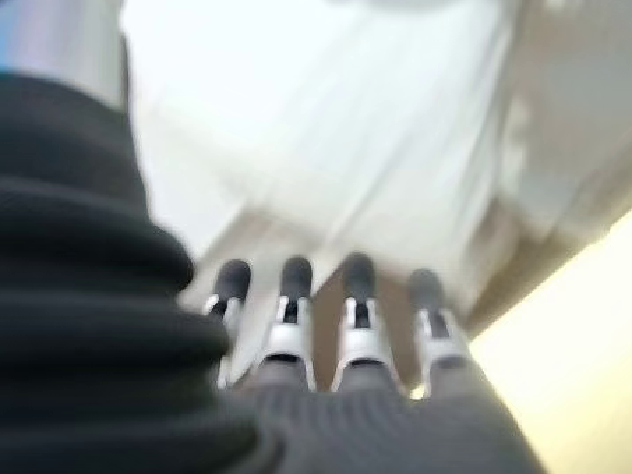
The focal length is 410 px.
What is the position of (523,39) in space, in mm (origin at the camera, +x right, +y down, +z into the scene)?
(170, -162, 347)

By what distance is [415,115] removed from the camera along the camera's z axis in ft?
1.19

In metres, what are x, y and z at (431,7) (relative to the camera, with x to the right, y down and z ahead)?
(0.093, -0.186, 0.341)

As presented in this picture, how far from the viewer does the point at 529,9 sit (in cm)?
33.7

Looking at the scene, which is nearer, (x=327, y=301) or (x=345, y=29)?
(x=345, y=29)

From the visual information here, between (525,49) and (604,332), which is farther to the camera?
(604,332)

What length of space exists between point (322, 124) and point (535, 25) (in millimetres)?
192

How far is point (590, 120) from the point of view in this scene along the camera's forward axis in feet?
1.22

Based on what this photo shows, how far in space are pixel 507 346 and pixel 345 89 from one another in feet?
1.44

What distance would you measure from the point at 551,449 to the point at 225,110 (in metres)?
0.57

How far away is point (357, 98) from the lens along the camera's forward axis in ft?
1.24

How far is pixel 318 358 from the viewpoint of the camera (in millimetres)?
582

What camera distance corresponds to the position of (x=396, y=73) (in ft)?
1.18

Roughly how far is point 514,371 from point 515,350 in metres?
0.03

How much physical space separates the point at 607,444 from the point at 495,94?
44.5 centimetres

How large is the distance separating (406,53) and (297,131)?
12.0 centimetres

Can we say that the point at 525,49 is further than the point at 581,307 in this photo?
No

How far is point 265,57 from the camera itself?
1.350 ft

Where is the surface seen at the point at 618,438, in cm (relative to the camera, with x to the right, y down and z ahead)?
(35.7, 23.9, 50.1)

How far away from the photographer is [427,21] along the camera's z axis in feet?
1.13

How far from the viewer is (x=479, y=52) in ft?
1.11
